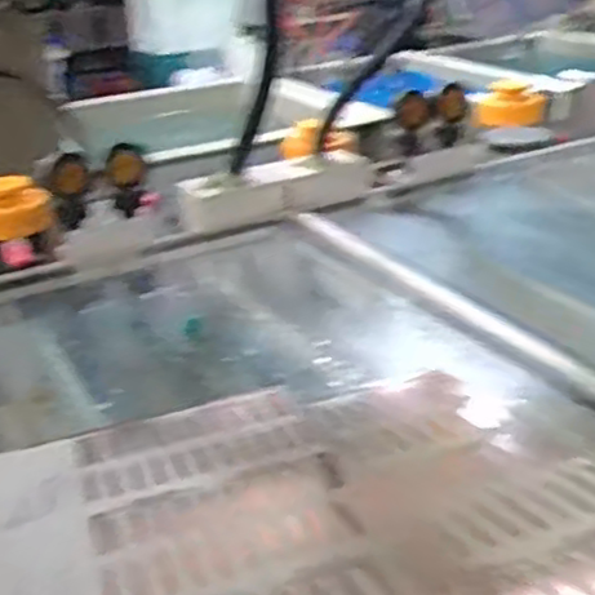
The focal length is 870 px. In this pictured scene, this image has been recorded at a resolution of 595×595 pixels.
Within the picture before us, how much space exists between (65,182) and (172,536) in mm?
729

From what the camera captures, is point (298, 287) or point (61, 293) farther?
point (298, 287)

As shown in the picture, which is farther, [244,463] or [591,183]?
[591,183]

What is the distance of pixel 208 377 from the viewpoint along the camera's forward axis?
103.5 cm

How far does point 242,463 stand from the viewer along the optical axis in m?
0.730

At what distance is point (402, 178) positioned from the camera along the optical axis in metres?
1.632

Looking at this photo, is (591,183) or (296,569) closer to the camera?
(296,569)

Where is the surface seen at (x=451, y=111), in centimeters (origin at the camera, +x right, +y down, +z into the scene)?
(28.6, -34.7, 161.8)

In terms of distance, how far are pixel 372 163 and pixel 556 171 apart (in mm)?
417

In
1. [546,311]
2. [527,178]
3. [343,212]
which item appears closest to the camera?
[546,311]

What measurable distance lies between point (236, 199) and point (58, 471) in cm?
74.6

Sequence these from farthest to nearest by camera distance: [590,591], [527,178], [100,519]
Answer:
[527,178]
[100,519]
[590,591]

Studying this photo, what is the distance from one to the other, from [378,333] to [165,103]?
6.401ft

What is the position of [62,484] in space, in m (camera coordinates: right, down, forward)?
(-0.198, 0.157, 0.734)

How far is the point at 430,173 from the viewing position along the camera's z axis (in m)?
1.632

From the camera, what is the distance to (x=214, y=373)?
1.040m

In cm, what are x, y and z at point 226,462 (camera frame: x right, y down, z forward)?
(-6.0, 13.8, 73.4)

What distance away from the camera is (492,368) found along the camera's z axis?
3.170 ft

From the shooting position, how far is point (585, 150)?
5.930 feet

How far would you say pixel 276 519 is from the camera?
633 mm

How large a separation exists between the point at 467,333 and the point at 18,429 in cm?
58.5

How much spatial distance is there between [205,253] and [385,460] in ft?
2.285

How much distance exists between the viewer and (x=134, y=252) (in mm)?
1271
